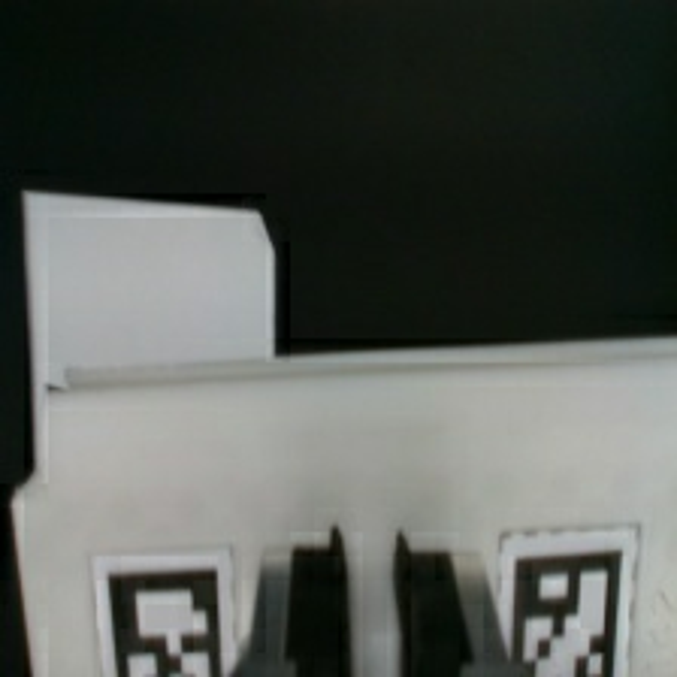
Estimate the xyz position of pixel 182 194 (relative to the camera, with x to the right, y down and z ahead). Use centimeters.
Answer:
(-6.5, -3.2, 19.5)

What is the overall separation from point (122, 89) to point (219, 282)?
64 millimetres

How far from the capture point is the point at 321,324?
17.8cm

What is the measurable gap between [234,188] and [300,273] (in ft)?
0.11

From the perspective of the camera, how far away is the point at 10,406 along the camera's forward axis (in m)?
0.23

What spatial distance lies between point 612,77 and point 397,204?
0.224ft

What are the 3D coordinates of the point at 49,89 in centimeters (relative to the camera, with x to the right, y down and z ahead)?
(-13.1, -6.1, 21.3)

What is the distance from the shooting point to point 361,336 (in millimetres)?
173

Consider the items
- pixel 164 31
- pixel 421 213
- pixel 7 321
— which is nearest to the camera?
pixel 421 213

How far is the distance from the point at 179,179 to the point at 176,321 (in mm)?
33

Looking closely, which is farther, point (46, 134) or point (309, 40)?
point (46, 134)

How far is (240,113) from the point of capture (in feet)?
0.60

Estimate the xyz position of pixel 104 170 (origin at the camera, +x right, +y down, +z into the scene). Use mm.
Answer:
(-103, -40, 207)

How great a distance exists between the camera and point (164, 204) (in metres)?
0.20

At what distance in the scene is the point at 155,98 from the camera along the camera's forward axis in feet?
0.64

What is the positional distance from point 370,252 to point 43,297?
15.8 centimetres

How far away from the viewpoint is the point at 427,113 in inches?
6.34

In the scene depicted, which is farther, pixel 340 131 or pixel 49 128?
pixel 49 128

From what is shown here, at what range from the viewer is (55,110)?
21.3cm

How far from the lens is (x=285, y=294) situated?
183mm

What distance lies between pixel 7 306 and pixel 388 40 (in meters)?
0.20

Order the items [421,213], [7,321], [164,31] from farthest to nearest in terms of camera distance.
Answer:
[7,321], [164,31], [421,213]

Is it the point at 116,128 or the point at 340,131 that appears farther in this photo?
the point at 116,128
